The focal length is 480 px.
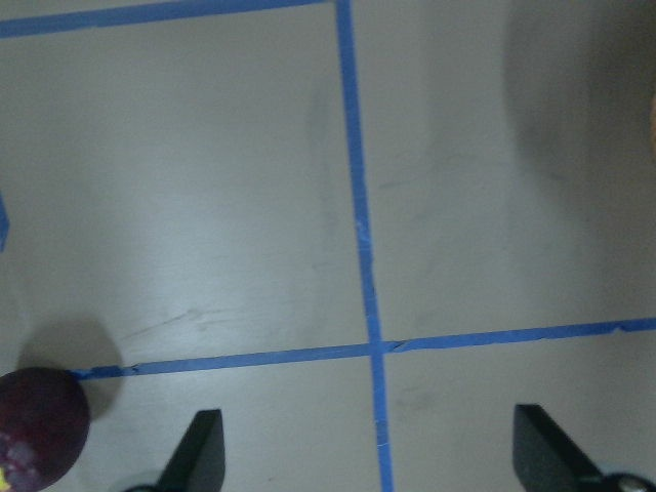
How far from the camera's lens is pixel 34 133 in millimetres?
305

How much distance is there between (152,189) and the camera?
0.315 m

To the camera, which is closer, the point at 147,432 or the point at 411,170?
the point at 411,170

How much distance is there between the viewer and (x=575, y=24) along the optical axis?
28.6 cm

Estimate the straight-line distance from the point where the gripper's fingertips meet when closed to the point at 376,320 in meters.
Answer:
0.184

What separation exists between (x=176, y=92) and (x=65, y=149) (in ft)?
0.273

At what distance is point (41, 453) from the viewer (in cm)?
30.2

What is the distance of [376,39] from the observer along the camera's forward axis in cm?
28.9

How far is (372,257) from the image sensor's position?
0.329m

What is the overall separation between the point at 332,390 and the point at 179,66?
9.75 inches

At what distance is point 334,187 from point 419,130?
0.065 m

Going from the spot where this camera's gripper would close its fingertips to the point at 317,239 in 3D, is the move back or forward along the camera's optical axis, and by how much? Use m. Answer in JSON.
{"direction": "forward", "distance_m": 0.165}

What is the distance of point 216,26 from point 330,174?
0.370 feet

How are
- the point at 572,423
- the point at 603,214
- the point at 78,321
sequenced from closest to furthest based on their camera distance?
the point at 603,214 < the point at 78,321 < the point at 572,423

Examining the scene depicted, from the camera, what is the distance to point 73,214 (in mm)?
320

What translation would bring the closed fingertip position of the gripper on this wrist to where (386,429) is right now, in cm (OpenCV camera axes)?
(3.2, 8.5, 21.0)

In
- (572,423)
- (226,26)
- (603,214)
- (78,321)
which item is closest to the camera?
(226,26)

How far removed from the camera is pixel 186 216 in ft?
1.052

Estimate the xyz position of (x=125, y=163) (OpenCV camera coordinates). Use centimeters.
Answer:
(-13.3, -5.4, 31.1)

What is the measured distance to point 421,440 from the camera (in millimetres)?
373

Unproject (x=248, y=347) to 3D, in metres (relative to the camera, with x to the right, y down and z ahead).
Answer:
(-0.060, 0.075, 0.349)

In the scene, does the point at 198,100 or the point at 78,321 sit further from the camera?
the point at 78,321

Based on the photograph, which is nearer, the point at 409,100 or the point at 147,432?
the point at 409,100

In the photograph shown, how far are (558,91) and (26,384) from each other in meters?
0.397

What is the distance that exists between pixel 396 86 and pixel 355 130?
0.120 feet

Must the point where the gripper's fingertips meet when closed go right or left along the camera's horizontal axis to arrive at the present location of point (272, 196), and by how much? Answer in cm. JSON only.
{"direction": "left", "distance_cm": 5.0}

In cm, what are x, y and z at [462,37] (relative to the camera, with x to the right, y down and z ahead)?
(8.0, -12.7, 28.9)
